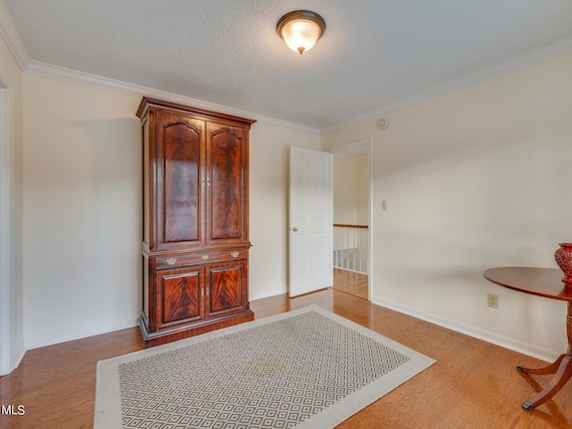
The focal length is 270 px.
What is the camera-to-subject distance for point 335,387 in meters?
1.79

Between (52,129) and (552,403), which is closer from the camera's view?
(552,403)

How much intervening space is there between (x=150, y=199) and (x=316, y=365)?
6.48 ft

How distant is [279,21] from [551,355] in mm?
3190

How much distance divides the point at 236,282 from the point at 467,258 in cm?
231

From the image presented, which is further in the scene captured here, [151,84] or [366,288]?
[366,288]

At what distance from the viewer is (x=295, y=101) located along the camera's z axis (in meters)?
3.11

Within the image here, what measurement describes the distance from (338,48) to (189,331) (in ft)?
9.03

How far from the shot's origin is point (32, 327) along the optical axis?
2.39 m

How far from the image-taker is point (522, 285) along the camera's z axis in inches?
61.9

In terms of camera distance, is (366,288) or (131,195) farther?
(366,288)

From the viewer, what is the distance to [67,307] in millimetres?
2524

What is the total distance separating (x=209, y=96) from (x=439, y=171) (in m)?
2.60

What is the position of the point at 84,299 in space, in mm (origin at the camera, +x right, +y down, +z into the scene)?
(-1887, 806, 2593)

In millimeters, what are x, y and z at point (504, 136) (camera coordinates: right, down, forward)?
(1892, -678, 2257)

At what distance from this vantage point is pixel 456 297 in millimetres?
2584

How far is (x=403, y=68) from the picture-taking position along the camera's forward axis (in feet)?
7.69

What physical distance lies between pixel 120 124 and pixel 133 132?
0.42ft

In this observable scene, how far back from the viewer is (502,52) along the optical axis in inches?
81.9

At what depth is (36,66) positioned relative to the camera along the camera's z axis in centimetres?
235

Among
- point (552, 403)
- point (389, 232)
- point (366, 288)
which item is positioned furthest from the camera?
point (366, 288)

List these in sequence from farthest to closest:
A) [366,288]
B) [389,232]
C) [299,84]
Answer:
[366,288]
[389,232]
[299,84]

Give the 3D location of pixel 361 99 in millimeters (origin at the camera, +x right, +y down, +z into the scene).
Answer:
(865, -1304, 3027)
